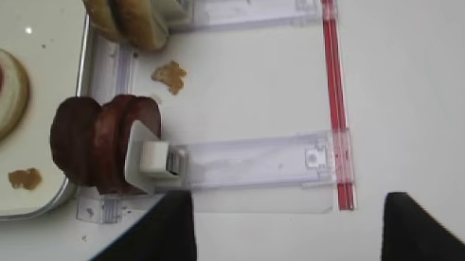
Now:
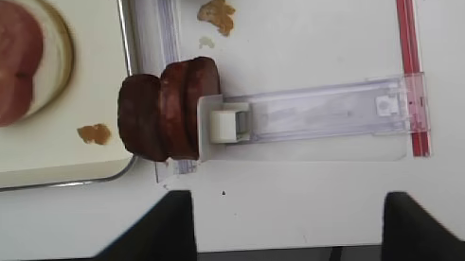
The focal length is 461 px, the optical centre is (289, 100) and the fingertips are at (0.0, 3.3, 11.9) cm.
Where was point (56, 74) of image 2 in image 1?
[4, 115]
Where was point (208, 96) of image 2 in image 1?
[145, 126]
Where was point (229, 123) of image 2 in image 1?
[160, 151]
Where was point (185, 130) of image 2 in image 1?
[115, 149]
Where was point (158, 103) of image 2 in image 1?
[95, 123]
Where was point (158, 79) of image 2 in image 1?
[101, 107]
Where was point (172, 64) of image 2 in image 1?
[118, 96]
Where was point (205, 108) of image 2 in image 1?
[140, 135]
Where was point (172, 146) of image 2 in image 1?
[99, 162]
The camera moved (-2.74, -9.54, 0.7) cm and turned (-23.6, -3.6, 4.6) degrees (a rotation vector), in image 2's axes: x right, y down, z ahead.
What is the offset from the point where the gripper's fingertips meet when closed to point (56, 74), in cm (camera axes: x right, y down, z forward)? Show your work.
In image 1: (4, 115)
Lens distortion: small
Without the rotation = (4, 115) rotated by (23.6, 3.6, -4.6) degrees = (21, -57)
Disparity in y = -57 - 74 = -131 px
Pixels from centre = -57 - 100 = -157 px
Depth = (focal length · move down - pixels from centre · move ahead) / disparity = (461 · (-9.54) - (-157) · 0.7) / (-131) = (-4397.94 - (-109.9)) / (-131) = -4288.04 / (-131) = 32.7 cm
Right of the camera = (x - centre x) · depth / focal length = (56 - 289) · 32.7 / 461 = -16.5 cm
Down from the camera = (y - centre y) · depth / focal length = (74 - 100) · 32.7 / 461 = -1.8 cm
From the fingertips = (right, down, depth) - fingertips = (-16.5, -1.8, 32.7) - (0.0, 3.3, 11.9) = (-16.5, -5.1, 20.8) cm
Between the fingers? no
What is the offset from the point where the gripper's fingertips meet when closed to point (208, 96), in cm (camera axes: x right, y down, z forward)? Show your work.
In image 1: (145, 126)
Lens distortion: small
Without the rotation = (145, 126) rotated by (23.6, 3.6, -4.6) degrees = (164, -58)
Disparity in y = -58 - 96 = -154 px
Pixels from centre = -58 - 100 = -158 px
Depth = (focal length · move down - pixels from centre · move ahead) / disparity = (461 · (-9.54) - (-158) · 0.7) / (-154) = (-4397.94 - (-110.6)) / (-154) = -4287.34 / (-154) = 27.8 cm
Right of the camera = (x - centre x) · depth / focal length = (208 - 289) · 27.8 / 461 = -4.9 cm
Down from the camera = (y - centre y) · depth / focal length = (96 - 100) · 27.8 / 461 = -0.2 cm
From the fingertips = (right, down, depth) - fingertips = (-4.9, -0.2, 27.8) - (0.0, 3.3, 11.9) = (-4.9, -3.5, 15.9) cm
Between the fingers? no
